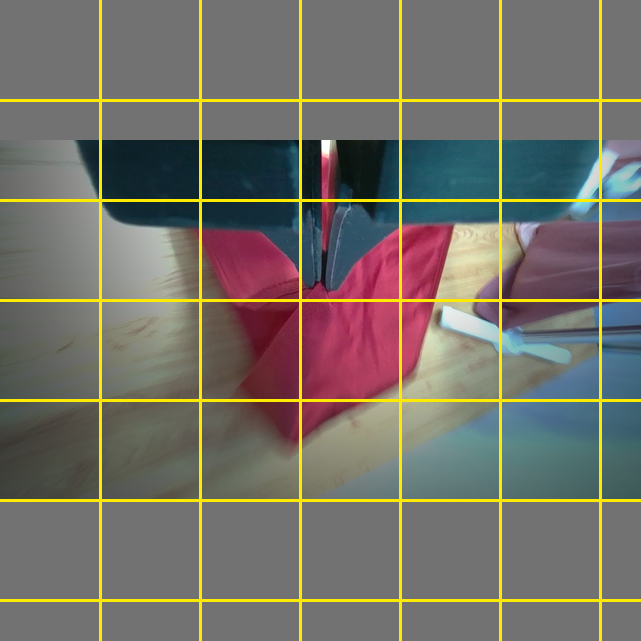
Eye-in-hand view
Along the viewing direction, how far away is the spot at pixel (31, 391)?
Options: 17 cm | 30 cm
30 cm

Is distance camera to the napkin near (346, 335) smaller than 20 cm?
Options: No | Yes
No

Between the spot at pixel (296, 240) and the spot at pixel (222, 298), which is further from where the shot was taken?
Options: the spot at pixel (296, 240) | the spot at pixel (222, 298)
the spot at pixel (222, 298)

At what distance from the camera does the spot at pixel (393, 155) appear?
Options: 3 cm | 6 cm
3 cm

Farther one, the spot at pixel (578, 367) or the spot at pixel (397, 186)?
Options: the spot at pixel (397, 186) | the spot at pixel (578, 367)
the spot at pixel (578, 367)

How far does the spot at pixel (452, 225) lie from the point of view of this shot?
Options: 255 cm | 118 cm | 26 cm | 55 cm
55 cm

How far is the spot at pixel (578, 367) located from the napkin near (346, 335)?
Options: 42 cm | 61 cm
61 cm

